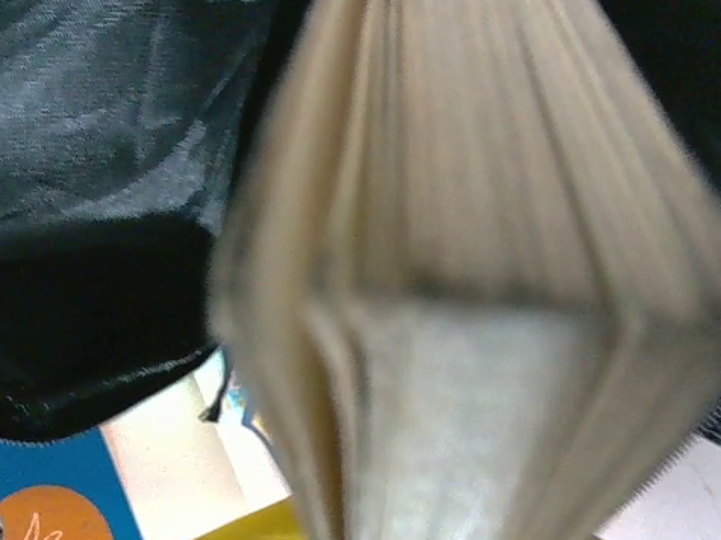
The z-distance from the camera to the surface at x=18, y=391 is 6.1 in.
From the camera's viewpoint, the farther of the surface at x=84, y=463 and the surface at x=14, y=250 is the surface at x=84, y=463.
The surface at x=249, y=448 lies at roughly 27.1 in from the camera.
